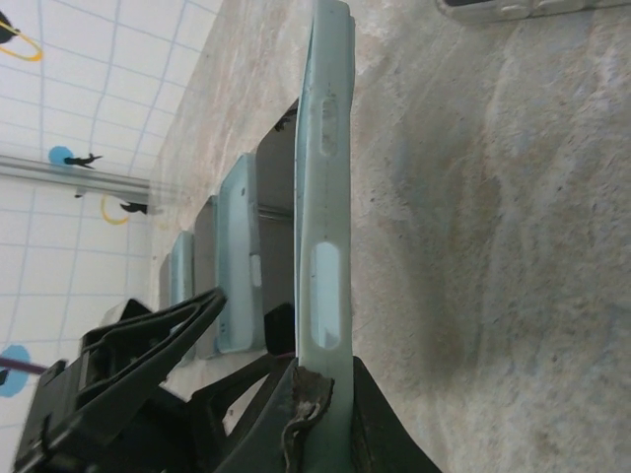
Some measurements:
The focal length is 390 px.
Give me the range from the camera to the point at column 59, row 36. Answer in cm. Around 50.5 cm.
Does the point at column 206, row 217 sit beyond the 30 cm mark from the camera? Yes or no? Yes.
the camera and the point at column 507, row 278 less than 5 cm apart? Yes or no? No.
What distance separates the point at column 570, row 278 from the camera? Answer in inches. Around 4.1 in.
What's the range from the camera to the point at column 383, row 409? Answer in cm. Around 6.7 cm.
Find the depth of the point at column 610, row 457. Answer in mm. Around 93 mm.
